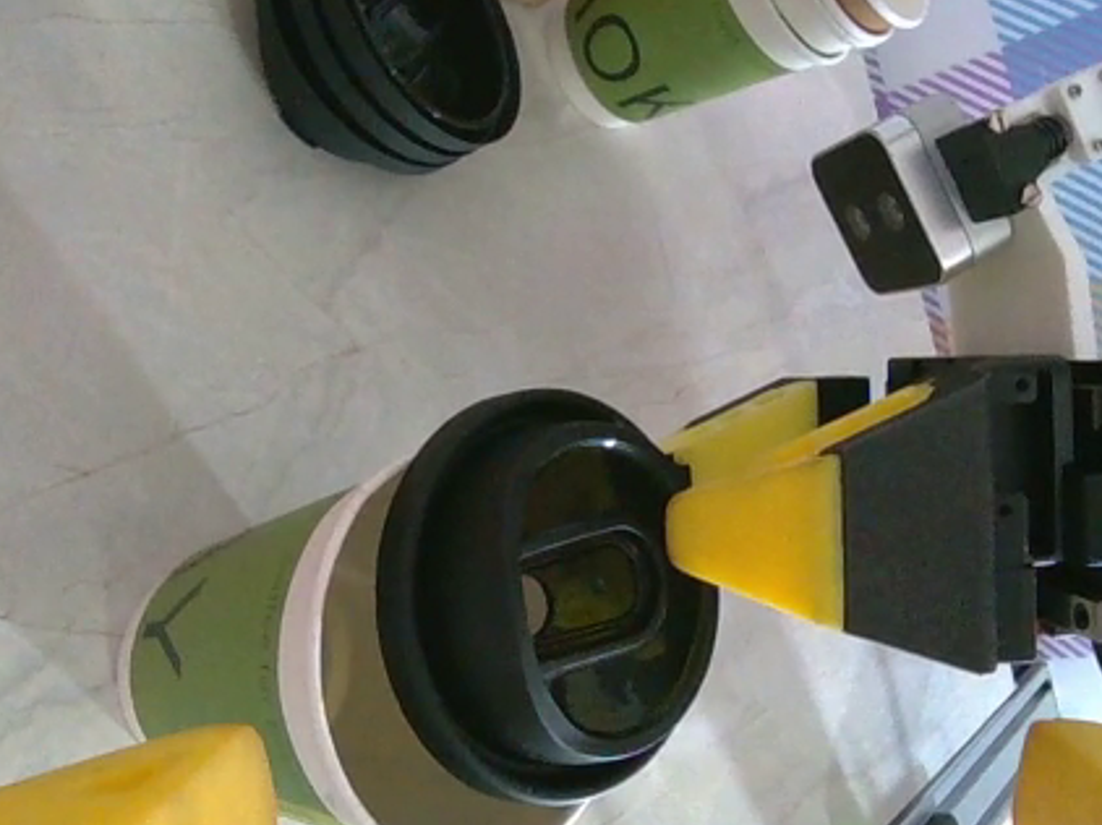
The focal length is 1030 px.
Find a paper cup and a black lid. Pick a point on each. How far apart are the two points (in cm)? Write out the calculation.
Paper cup: pixel (257, 635), depth ≈ 20.2 cm
Black lid: pixel (547, 638), depth ≈ 20.2 cm
Difference in the image plane ≈ 5.7 cm
Depth difference = 20.2 - 20.2 = 0.0 cm
Distance = sqrt(difference in the image plane^2 + depth difference^2) = sqrt(5.7^2 + 0.0^2) = 5.7 cm
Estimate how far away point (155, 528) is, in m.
0.276
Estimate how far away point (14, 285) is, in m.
0.260
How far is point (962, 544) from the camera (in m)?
0.200
